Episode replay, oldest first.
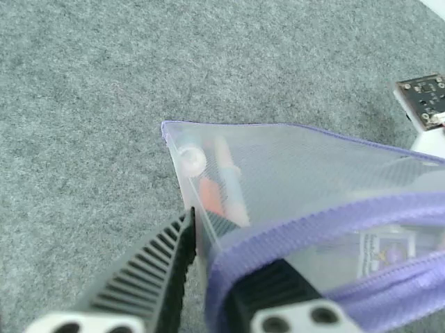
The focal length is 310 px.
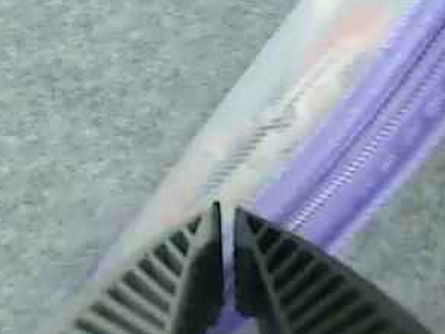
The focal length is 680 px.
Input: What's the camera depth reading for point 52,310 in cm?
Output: Approximately 29.1 cm.
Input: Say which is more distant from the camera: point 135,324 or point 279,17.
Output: I'd go with point 279,17.
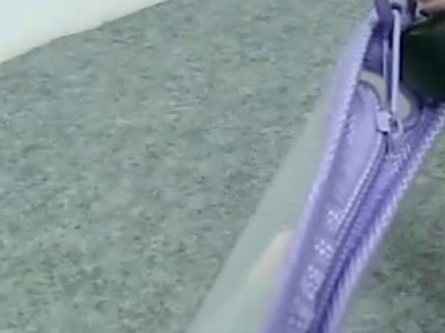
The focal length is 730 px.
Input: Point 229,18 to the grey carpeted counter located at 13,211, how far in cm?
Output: Estimated: 23.8 cm.
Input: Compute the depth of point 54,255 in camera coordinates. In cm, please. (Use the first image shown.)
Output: The camera is 23.9 cm from point 54,255.
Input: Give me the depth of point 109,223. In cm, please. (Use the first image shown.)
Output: Looks like 25.2 cm.
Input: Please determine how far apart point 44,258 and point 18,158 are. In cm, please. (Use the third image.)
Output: Around 8.4 cm, point to point.
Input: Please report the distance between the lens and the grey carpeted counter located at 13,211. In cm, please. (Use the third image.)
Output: 41.2 cm.
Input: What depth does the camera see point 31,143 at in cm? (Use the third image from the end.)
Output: It's roughly 24.5 cm from the lens.
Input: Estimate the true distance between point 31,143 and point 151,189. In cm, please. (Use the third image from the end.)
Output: Just about 9.8 cm.
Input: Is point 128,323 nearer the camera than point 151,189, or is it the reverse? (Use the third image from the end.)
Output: Point 128,323 is nearer.
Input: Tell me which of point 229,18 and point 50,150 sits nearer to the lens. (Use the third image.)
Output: That would be point 50,150.
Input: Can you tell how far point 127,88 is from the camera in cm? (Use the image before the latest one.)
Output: 36.7 cm from the camera.
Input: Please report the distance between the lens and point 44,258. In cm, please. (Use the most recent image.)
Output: Looks like 38.4 cm.
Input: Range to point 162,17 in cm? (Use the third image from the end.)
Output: That's 28.9 cm.
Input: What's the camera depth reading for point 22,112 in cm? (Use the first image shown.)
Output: Depth: 24.7 cm.
